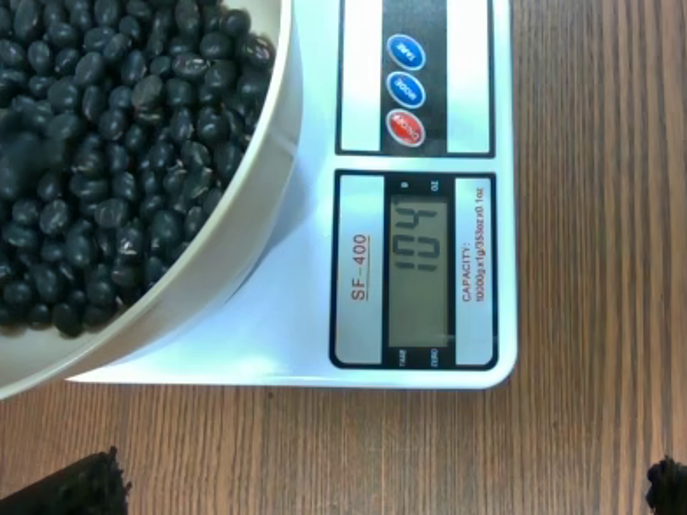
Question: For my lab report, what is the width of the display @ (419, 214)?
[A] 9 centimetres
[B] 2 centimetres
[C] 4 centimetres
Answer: B

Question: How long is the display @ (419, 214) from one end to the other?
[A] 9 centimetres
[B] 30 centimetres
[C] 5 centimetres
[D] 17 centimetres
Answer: C

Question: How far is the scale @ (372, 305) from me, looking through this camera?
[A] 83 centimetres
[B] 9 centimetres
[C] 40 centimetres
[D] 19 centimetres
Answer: D

